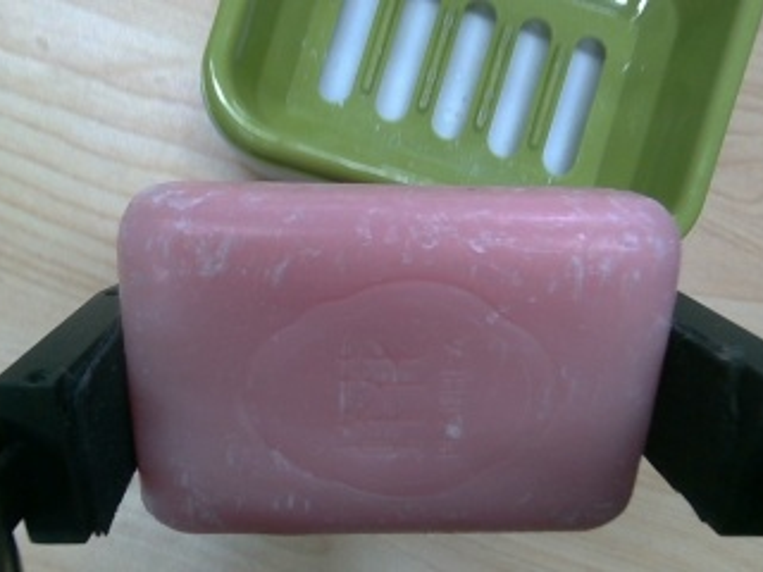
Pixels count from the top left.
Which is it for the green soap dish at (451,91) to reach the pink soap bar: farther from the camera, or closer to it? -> Closer
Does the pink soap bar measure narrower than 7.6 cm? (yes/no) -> Yes
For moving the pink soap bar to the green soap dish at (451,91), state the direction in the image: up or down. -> Up
